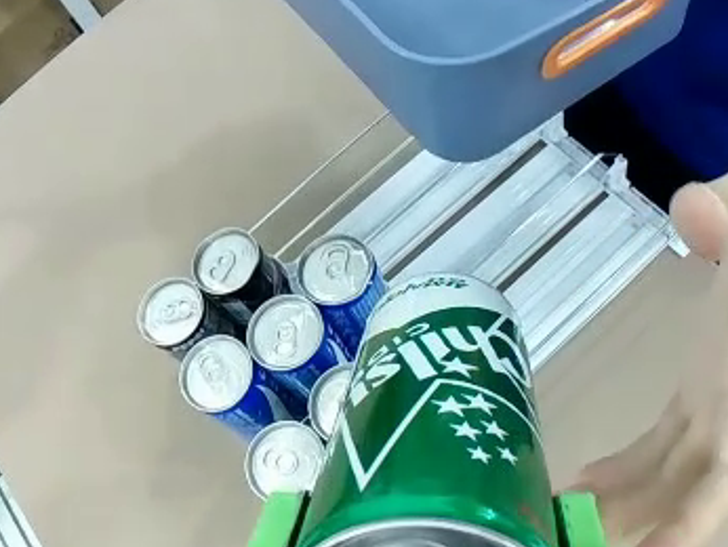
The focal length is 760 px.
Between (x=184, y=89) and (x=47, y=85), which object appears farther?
(x=47, y=85)

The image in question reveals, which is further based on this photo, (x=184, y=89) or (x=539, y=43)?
(x=184, y=89)

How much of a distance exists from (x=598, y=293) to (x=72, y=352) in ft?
1.58

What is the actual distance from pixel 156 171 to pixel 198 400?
1.128ft

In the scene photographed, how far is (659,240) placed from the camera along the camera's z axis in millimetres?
593

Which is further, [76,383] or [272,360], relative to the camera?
[76,383]

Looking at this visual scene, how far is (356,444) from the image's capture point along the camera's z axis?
13.1 centimetres

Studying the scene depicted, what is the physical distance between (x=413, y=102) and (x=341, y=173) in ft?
1.22

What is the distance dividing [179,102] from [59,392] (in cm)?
32.4

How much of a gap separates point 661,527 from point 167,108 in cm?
66.0

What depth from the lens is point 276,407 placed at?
0.52m

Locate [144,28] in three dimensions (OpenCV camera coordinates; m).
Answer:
(-0.262, -0.291, 0.842)

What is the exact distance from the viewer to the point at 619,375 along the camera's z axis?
22.07 inches

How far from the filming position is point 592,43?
1.052 feet

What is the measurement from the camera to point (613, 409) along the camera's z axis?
552 mm

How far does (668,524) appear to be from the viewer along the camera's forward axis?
0.28m

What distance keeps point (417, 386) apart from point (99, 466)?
56.5 centimetres

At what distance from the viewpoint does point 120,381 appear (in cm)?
65.9

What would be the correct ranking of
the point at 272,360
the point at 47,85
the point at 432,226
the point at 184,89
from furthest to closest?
the point at 47,85, the point at 184,89, the point at 432,226, the point at 272,360

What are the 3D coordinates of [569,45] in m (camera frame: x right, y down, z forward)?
(0.088, -0.100, 0.311)

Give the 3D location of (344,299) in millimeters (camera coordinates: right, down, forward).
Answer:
(-13, 17, 485)

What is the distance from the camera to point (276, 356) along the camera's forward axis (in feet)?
1.56

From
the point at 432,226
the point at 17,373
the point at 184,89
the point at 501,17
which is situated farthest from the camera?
the point at 184,89
